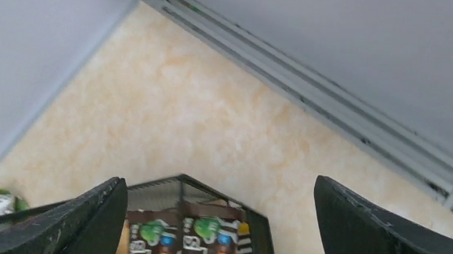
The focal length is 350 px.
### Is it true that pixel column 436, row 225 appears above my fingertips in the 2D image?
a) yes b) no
b

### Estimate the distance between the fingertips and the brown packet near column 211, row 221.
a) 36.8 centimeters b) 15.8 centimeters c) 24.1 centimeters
b

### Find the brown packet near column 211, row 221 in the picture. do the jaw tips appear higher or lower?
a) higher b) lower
a

